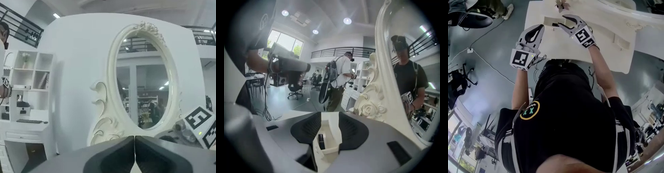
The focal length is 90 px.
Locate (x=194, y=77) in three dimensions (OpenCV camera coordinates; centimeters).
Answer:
(90.1, -12.3, 67.2)

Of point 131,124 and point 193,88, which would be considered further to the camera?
point 193,88

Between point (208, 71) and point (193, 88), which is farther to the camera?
point (208, 71)

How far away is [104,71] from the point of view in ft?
1.186

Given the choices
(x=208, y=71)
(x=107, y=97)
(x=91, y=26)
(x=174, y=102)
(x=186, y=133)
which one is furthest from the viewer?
(x=208, y=71)

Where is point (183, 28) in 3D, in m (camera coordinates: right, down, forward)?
(0.963, -0.838, 0.825)

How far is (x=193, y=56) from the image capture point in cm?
71.3

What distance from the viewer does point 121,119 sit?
0.352 meters

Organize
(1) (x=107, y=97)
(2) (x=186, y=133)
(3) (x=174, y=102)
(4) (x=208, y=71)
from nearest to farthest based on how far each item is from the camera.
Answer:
(2) (x=186, y=133) < (1) (x=107, y=97) < (3) (x=174, y=102) < (4) (x=208, y=71)

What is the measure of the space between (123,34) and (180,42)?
0.909m

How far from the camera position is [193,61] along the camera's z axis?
0.702 meters

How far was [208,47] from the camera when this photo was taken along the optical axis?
5.484ft

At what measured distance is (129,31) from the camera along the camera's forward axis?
42.5cm

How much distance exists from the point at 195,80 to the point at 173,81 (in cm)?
45.0

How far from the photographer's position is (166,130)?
0.409m

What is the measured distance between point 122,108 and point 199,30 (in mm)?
4307

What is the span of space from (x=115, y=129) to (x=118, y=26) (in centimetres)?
142.5

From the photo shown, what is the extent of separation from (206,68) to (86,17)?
464.8cm

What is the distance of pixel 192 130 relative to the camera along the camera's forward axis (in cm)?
11.8

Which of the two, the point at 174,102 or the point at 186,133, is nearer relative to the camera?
the point at 186,133

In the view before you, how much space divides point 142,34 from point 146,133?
1.904ft

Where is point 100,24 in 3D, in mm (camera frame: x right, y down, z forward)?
(-184, -1073, 1430)

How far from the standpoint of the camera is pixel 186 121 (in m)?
0.149
